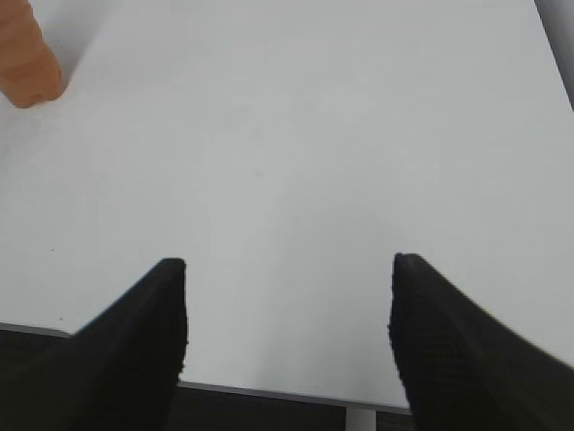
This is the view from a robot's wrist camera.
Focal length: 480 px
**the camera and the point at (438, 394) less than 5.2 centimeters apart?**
No

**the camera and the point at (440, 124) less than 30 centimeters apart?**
No

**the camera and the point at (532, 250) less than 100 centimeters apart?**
Yes

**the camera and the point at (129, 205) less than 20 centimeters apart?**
No

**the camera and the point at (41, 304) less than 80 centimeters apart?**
Yes

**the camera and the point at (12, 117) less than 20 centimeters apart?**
No

